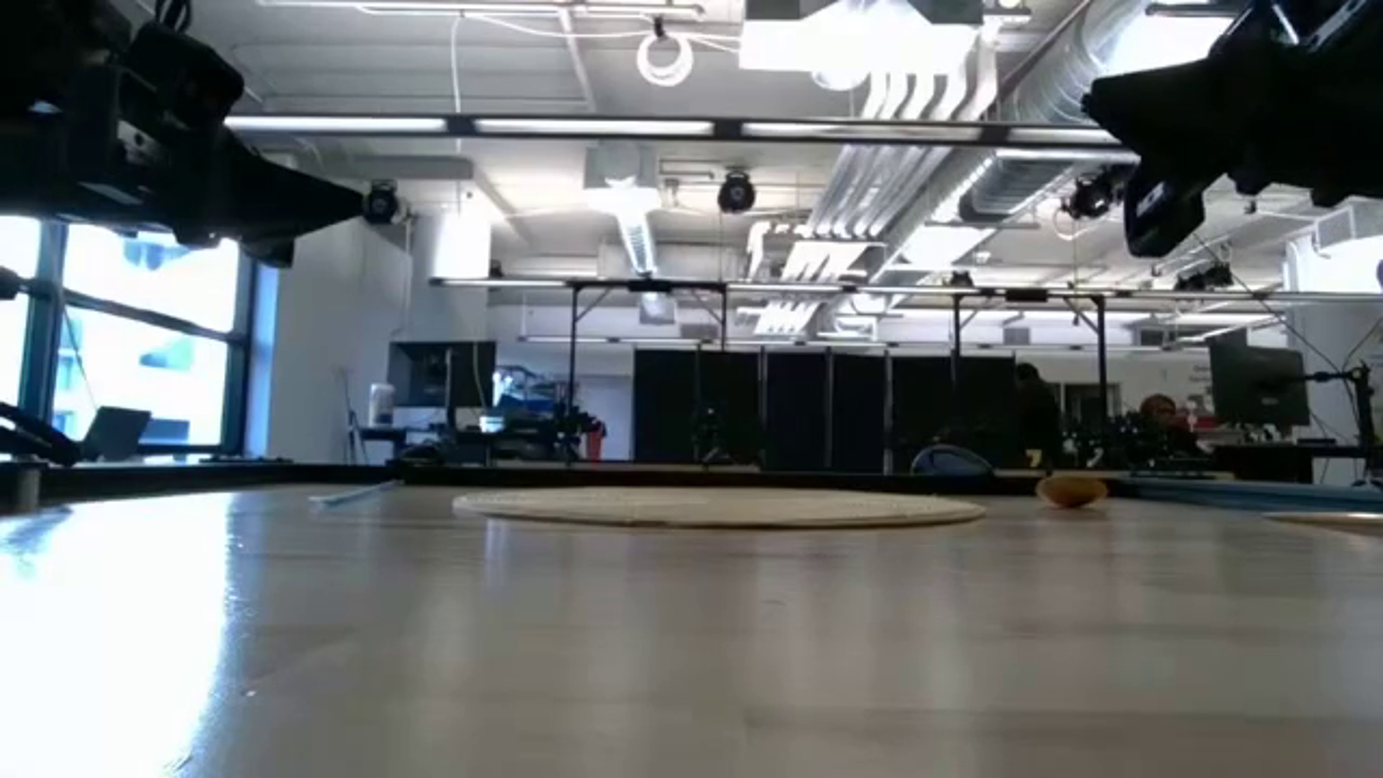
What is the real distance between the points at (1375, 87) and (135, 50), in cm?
64.5
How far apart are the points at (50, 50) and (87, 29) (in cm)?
2.5
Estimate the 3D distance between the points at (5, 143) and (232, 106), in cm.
11.3
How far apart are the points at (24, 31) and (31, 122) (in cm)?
4.9
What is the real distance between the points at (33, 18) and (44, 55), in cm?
1.9
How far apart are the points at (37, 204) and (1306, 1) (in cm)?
68.7
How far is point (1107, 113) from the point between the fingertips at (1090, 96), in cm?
1.3
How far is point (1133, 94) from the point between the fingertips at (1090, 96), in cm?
2.1
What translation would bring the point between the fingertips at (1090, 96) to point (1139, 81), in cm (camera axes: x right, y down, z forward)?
2.0, -0.3, -1.1
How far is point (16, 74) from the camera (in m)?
0.377
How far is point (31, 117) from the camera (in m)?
0.379
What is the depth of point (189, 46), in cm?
38.3
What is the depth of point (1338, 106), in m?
0.351
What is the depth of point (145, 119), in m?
0.375
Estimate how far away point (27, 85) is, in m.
0.384
